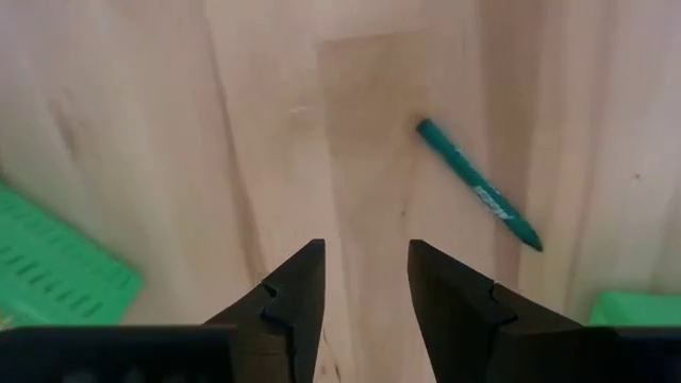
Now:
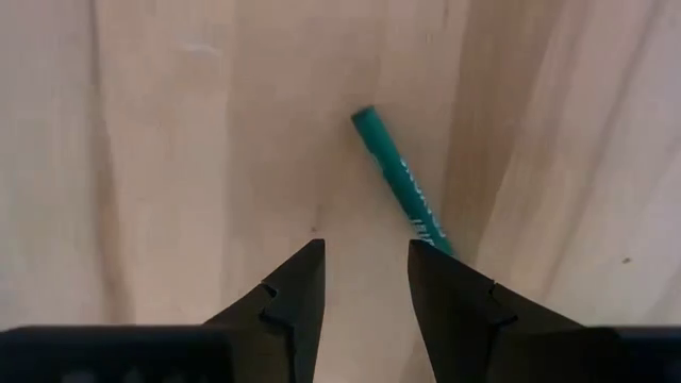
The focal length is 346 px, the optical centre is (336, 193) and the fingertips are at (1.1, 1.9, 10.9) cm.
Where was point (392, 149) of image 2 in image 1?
[449, 144]
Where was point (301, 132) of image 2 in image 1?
[381, 147]
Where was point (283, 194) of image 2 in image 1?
[376, 194]
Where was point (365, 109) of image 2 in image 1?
[424, 122]
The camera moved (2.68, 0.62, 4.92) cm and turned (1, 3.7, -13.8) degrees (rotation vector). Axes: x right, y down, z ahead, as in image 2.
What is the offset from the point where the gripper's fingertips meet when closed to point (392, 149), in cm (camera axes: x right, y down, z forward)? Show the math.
In image 1: (449, 144)
Lens distortion: small
Without the rotation = (449, 144) rotated by (-1, -3.7, 13.8) degrees = (432, 176)
Shift in x = 432 − 392 = 40 px
Pixels from centre = 432 − 336 = 96 px
Depth = (focal length × move right − pixels from centre × move ahead) ÷ shift = (346 × 2.68 − 96 × 4.92) ÷ 40 = (927.28 − 472.32) ÷ 40 = 454.96 ÷ 40 = 11.4 cm
Right of the camera = (x − centre x) × depth ÷ focal length = (392 − 336) × 11.4 ÷ 346 = 1.8 cm
Down from the camera = (y − centre y) × depth ÷ focal length = (149 − 193) × 11.4 ÷ 346 = -1.4 cm
Offset = (right, down, depth) − fingertips = (1.8, -1.4, 11.4) − (1.1, 1.9, 10.9) = (0.7, -3.3, 0.5) cm
Is that point where the fingertips would close? no
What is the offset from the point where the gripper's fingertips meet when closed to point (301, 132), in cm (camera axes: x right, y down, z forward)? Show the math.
In image 1: (381, 147)
Lens distortion: small
Without the rotation = (381, 147) rotated by (-1, -3.7, 13.8) degrees = (367, 163)
Shift in x = 367 − 301 = 66 px
Pixels from centre = 367 − 336 = 31 px
Depth = (focal length × move right − pixels from centre × move ahead) ÷ shift = (346 × 2.68 − 31 × 4.92) ÷ 66 = (927.28 − 152.52) ÷ 66 = 774.76 ÷ 66 = 11.7 cm
Right of the camera = (x − centre x) × depth ÷ focal length = (301 − 336) × 11.7 ÷ 346 = -1.2 cm
Down from the camera = (y − centre y) × depth ÷ focal length = (132 − 193) × 11.7 ÷ 346 = -2.1 cm
Offset = (right, down, depth) − fingertips = (-1.2, -2.1, 11.7) − (1.1, 1.9, 10.9) = (-2.3, -4.0, 0.8) cm
Is that point where the fingertips would close? no
